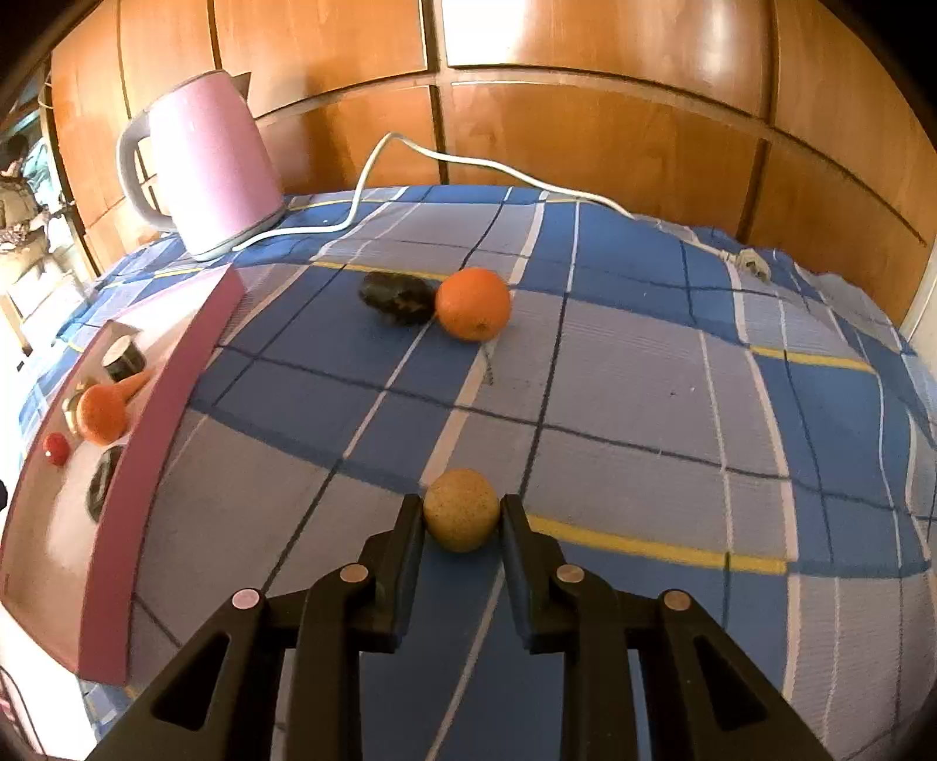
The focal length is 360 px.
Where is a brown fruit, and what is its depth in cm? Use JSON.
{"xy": [460, 503], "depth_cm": 10.8}
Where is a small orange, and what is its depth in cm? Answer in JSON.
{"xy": [473, 300], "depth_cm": 17.6}
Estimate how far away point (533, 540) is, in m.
0.090
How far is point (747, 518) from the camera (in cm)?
11.7
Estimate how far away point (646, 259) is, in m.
0.241
